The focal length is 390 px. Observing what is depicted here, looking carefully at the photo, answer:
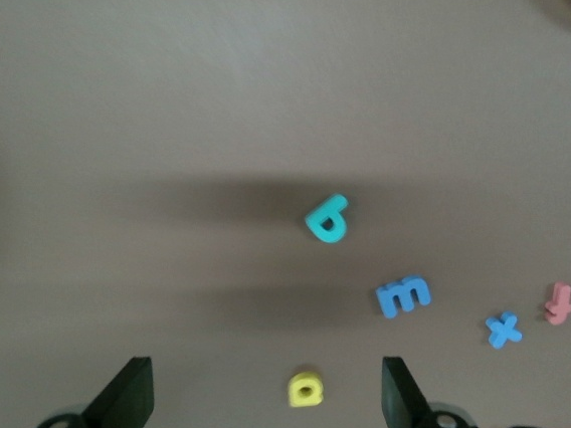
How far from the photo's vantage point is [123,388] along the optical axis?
0.410ft

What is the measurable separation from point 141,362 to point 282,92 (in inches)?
6.92

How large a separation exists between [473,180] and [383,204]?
67 mm

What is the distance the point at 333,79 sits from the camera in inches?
9.77

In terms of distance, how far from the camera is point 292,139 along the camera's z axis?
0.255 meters

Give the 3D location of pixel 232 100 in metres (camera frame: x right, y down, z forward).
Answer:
(-0.033, -0.071, 0.247)

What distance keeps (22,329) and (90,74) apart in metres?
0.182

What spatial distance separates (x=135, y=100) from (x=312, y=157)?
117 millimetres

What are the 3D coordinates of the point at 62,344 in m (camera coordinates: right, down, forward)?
(-0.159, 0.093, 0.279)

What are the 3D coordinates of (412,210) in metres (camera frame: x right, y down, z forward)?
(0.090, -0.002, 0.273)

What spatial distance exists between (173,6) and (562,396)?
16.63 inches

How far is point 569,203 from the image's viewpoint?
28.1cm

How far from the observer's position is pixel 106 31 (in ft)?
0.763

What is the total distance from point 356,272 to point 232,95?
149 mm

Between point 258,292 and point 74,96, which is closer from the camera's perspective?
point 74,96

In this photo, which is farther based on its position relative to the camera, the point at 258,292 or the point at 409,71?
the point at 258,292

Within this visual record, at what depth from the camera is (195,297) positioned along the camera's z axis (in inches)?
10.93

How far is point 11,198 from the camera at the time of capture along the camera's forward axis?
0.826ft

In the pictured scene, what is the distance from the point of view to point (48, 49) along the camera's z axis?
0.233 m

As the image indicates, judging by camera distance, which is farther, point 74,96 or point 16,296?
point 16,296

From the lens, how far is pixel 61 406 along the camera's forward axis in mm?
291
